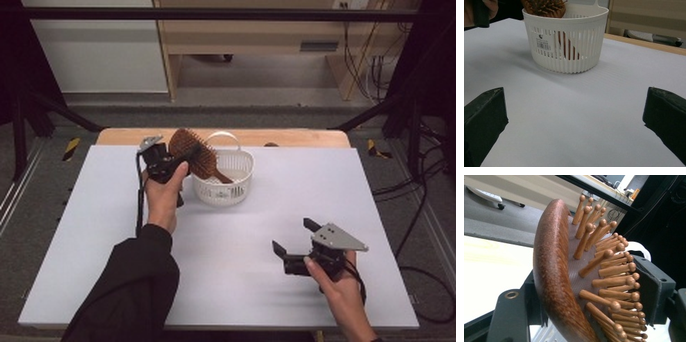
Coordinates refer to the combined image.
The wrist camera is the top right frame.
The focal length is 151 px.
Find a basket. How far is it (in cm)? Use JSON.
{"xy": [567, 38], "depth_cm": 24.3}
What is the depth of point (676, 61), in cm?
31.4
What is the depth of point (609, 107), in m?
0.217
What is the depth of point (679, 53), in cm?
36.4
